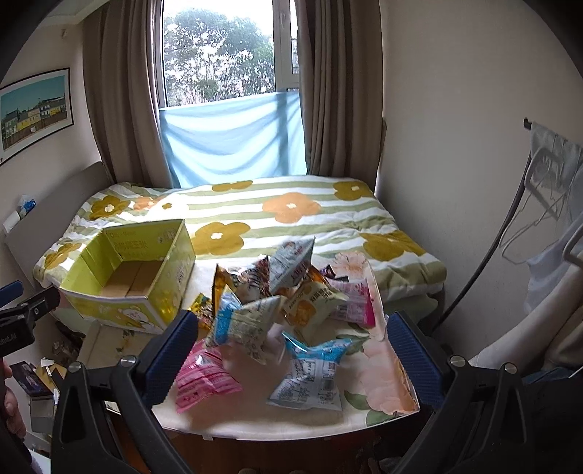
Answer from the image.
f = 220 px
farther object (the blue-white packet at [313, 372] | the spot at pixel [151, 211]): the spot at pixel [151, 211]
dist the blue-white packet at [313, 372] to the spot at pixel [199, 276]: 14.6 in
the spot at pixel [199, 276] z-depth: 20.5 in
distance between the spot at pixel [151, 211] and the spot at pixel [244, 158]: 31.1 in
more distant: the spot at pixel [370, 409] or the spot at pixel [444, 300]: the spot at pixel [444, 300]
